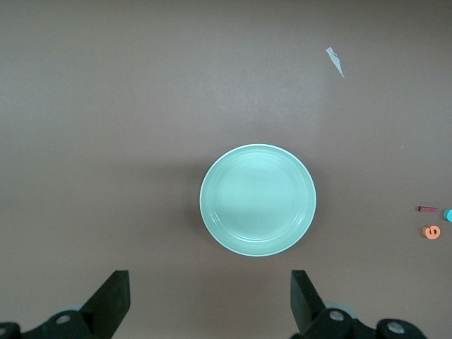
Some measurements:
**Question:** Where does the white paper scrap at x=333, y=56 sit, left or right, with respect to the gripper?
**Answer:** Right

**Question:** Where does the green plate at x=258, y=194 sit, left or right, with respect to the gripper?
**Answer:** Right

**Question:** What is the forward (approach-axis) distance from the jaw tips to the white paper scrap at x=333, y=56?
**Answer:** 12.0in

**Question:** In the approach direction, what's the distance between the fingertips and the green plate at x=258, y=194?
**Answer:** 12.6in

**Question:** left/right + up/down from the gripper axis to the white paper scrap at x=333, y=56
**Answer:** Right by 7.2in / up by 9.0in

